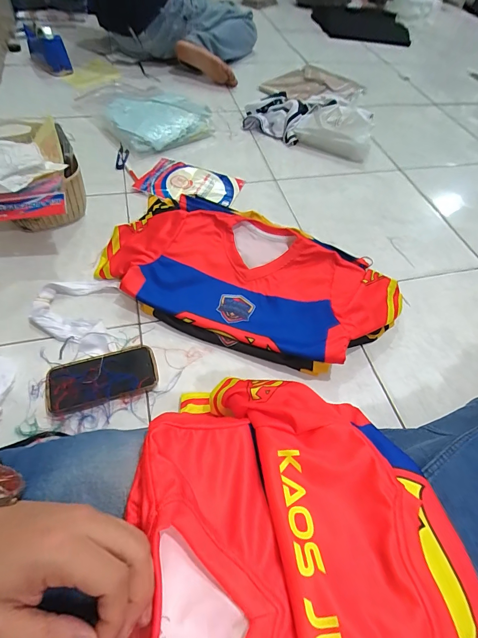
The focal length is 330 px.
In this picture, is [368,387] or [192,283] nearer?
[368,387]

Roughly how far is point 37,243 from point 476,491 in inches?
32.57

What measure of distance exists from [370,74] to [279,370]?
116.4 centimetres

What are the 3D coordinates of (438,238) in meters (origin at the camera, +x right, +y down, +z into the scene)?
(0.457, -0.184, 0.755)

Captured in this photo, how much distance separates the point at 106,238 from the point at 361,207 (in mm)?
592

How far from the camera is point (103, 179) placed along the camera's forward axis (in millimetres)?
821

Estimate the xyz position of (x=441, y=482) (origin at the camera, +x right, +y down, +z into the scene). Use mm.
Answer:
(213, 171, 346)

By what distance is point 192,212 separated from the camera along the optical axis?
2.189 feet

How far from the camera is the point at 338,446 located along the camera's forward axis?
342mm

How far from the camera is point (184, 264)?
633 millimetres

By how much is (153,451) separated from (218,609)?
0.134 metres

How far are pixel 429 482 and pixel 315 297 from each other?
34.0 cm

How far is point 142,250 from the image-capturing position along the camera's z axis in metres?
0.633

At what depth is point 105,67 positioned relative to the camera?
992 mm

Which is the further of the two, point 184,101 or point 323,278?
point 184,101

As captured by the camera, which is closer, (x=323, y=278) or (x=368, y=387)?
(x=368, y=387)

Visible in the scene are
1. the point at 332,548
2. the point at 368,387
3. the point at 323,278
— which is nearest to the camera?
the point at 332,548

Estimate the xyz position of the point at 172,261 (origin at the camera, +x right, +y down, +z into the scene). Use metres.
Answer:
(-0.126, -0.110, 0.630)

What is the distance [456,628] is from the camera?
10.08 inches

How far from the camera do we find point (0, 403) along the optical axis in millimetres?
503

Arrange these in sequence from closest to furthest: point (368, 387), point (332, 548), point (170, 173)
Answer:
point (332, 548)
point (368, 387)
point (170, 173)

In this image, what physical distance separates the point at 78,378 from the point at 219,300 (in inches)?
10.65

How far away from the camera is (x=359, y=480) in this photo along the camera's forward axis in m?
0.318
